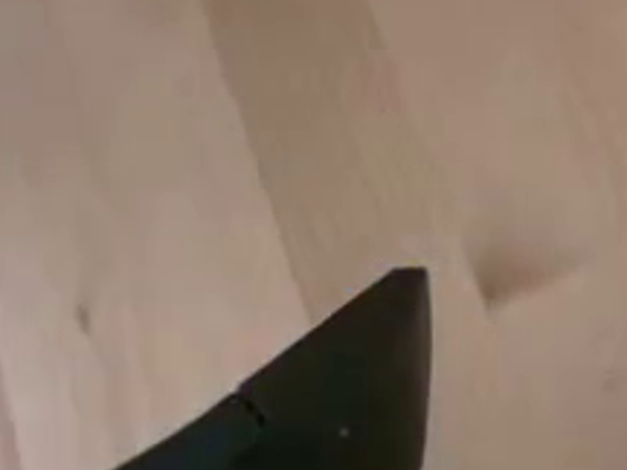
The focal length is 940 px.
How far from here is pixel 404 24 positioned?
10.46 inches

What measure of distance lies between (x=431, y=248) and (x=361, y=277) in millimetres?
21

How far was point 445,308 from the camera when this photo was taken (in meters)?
0.245

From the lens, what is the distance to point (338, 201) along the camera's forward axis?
0.866 ft

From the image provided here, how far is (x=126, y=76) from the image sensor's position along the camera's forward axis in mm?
302

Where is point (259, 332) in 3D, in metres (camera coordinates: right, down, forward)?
(-0.013, 0.026, 0.267)

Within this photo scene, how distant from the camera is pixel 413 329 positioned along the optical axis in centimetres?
9.1

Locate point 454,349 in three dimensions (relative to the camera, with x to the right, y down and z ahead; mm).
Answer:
(36, 29, 242)

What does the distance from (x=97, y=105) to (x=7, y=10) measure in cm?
5.3

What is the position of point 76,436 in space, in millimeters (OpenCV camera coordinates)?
(-63, 55, 285)

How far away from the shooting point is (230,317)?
27.1cm

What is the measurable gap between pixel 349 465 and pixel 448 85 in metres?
0.196

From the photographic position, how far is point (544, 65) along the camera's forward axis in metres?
0.246

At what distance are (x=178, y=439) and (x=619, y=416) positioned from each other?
0.570 feet

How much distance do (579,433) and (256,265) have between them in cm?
9.9

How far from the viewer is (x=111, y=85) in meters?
0.304

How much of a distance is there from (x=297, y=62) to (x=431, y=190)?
0.058 metres

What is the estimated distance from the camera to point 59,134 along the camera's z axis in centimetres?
30.8
